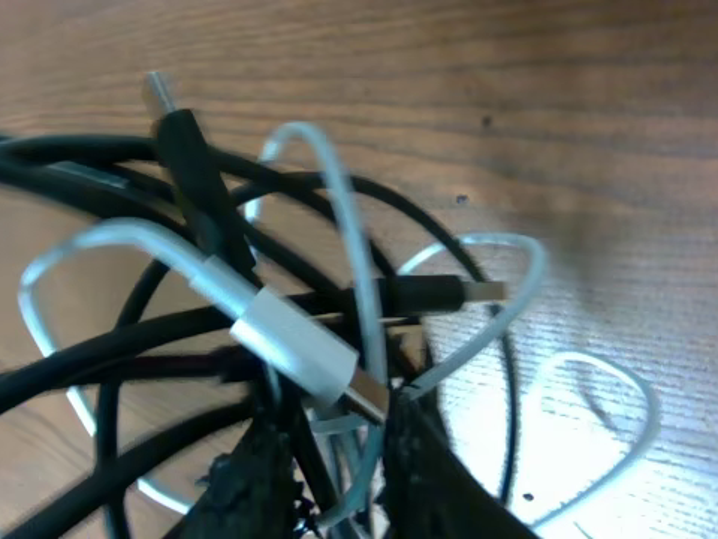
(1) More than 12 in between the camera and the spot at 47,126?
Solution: yes
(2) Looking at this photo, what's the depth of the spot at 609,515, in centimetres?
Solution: Roughly 21.6 cm.
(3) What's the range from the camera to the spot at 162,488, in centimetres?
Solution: About 35.0 cm from the camera.
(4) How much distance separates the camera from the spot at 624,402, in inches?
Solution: That's 8.1 in.
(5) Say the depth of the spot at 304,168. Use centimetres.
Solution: 27.0 cm.
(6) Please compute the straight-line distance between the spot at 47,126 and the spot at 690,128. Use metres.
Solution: I'd say 0.457 m.
